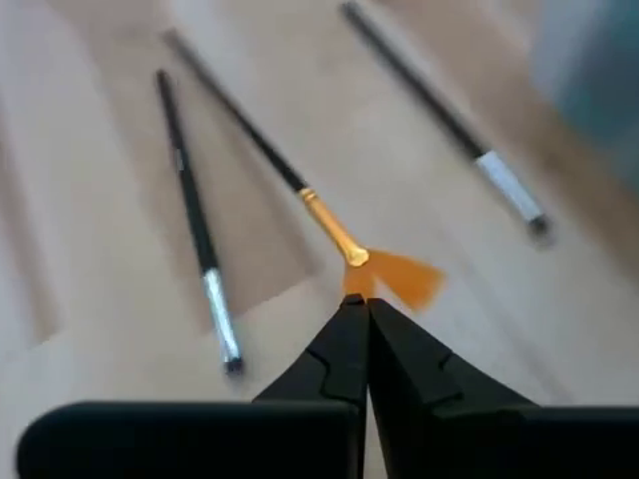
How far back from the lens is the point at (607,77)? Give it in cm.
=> It's roughly 14.7cm from the lens.
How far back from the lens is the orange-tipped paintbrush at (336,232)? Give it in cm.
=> It's roughly 15.8cm from the lens.
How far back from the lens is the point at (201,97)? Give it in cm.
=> It's roughly 19.1cm from the lens.
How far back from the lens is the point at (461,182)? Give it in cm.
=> It's roughly 16.3cm from the lens.
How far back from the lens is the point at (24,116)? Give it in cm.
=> It's roughly 19.5cm from the lens.
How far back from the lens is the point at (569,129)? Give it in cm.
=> It's roughly 16.9cm from the lens.
